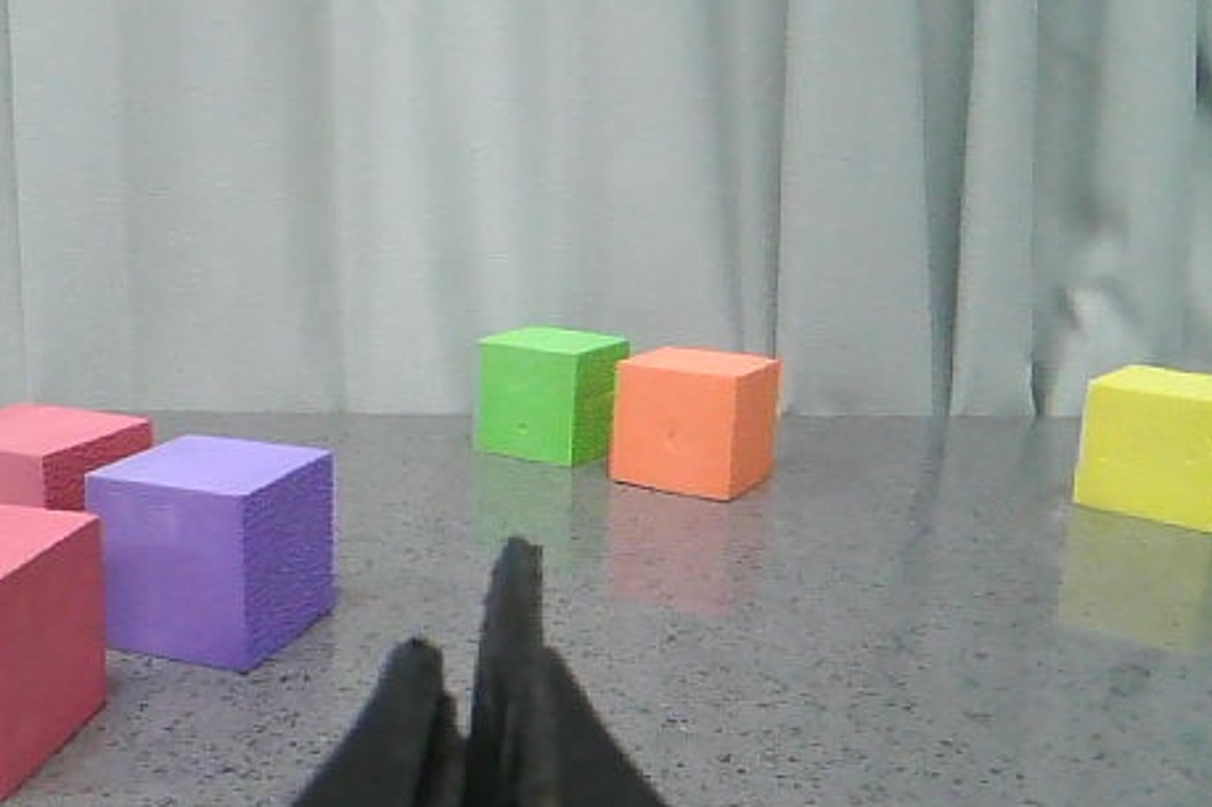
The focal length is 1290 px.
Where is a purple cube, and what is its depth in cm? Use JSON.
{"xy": [215, 549], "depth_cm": 41.1}
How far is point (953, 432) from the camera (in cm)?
75.2
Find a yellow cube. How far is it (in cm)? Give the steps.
Location: (1170, 445)
Edge pixels: (1161, 522), (1182, 370)
Size in pixels = sqrt((1182 - 1161)^2 + (522 - 370)^2) = 153 px
True size: about 7.2 cm
Depth = focal length * true size / size in pixels = 1290 * 7.2 / 153 = 60.7 cm
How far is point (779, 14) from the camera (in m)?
0.75
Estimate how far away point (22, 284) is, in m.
0.75
